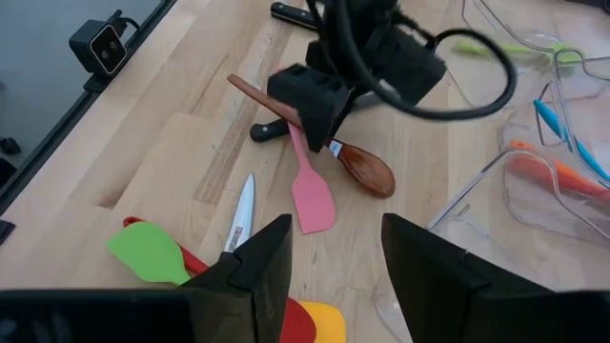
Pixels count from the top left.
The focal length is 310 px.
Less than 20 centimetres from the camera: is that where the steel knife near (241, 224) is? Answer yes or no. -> No.
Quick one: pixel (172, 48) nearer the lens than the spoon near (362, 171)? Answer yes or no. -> No.
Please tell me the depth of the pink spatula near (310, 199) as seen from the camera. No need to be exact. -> Approx. 32 centimetres.
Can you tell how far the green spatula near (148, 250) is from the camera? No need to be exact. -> Approx. 26 centimetres.
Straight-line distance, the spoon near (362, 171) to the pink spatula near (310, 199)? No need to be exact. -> Approx. 6 centimetres.
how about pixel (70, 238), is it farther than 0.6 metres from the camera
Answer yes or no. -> No.
